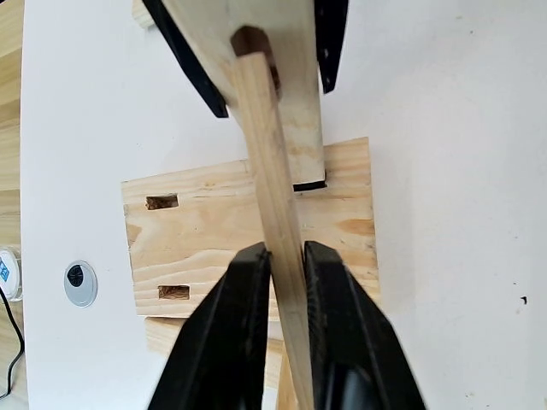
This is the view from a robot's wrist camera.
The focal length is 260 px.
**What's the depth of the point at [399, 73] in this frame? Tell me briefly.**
It's about 206 millimeters away.

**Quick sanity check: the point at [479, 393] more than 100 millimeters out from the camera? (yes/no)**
yes

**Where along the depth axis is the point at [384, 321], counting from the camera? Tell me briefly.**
That's 63 millimeters.

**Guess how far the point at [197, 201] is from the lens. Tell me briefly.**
About 185 millimeters.

